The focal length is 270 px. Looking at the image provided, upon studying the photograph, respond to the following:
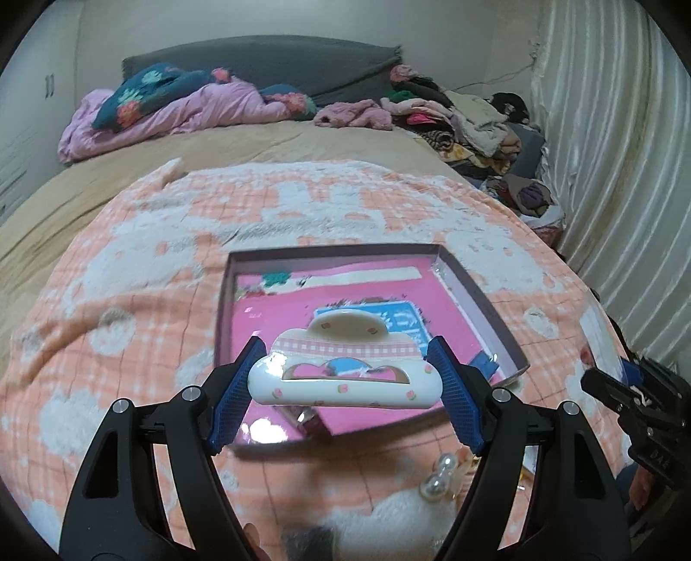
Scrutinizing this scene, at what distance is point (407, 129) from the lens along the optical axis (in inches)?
57.60

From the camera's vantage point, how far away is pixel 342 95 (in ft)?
5.210

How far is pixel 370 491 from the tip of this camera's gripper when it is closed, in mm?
145

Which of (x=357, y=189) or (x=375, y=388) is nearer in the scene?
(x=375, y=388)

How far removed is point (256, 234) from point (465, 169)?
1552 millimetres

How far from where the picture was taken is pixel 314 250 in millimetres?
340

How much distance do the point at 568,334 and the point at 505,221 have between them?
37.2 centimetres

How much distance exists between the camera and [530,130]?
1.347 metres

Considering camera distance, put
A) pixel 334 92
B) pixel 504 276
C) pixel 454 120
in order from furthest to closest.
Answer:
pixel 334 92 > pixel 454 120 > pixel 504 276

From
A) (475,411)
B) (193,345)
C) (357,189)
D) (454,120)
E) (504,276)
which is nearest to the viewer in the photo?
(475,411)

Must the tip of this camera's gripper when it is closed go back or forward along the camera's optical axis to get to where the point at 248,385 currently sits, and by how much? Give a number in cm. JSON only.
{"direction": "back", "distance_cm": 4.1}

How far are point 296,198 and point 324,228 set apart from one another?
12.2 cm

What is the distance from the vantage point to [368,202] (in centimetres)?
54.5

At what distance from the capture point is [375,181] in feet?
2.130

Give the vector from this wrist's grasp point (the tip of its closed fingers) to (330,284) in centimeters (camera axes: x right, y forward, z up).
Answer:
(-1.8, 20.6, 2.3)

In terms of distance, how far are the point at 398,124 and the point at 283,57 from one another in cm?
95.6

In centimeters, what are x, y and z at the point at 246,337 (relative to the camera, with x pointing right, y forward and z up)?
(-10.2, 25.7, -6.5)

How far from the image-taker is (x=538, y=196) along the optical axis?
1.208 meters

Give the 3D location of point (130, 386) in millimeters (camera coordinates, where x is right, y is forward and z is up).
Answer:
(-215, 184, -112)

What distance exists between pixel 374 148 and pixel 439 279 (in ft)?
2.420

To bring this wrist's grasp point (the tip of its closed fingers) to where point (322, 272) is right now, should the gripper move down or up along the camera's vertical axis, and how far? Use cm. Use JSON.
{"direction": "up", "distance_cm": 3.8}

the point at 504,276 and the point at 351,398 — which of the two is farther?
the point at 504,276

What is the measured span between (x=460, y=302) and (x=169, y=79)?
5.210ft

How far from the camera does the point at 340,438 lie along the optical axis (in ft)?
0.633

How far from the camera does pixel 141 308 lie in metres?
0.240

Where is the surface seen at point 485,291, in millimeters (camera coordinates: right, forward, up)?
(215, 367, -26)

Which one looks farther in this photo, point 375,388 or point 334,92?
point 334,92
